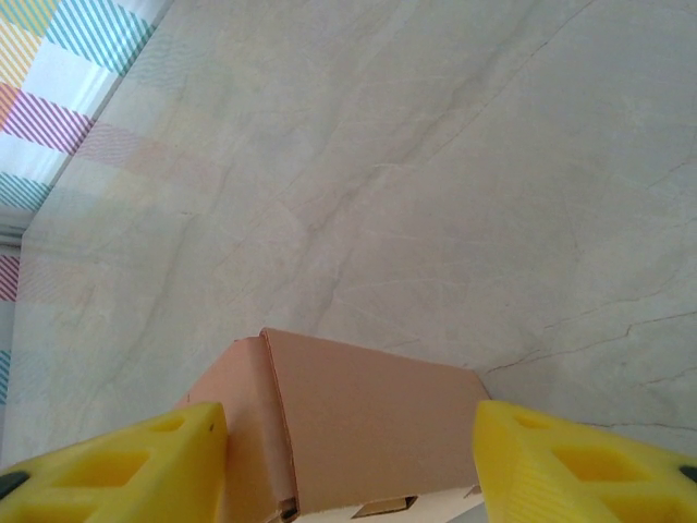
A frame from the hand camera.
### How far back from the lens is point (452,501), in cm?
12.0

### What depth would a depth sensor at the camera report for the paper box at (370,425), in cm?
10.4

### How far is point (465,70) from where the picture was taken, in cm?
19.1

